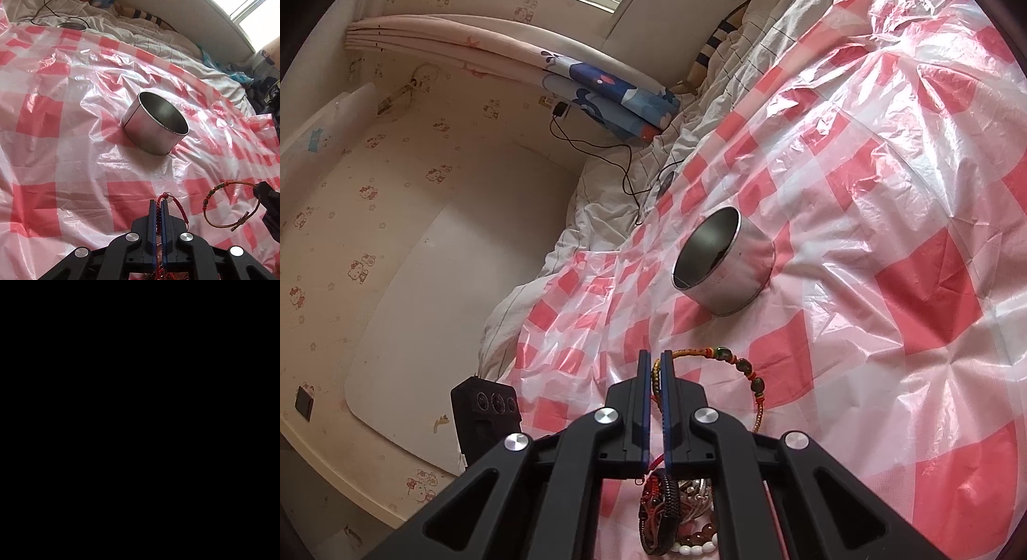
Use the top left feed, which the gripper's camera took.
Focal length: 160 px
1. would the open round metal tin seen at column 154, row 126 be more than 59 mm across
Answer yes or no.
Yes.
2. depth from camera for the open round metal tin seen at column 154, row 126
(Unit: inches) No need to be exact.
The open round metal tin seen at column 154, row 126 sits about 8 in away.
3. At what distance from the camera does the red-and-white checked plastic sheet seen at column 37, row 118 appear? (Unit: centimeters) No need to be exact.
It's roughly 15 cm from the lens.
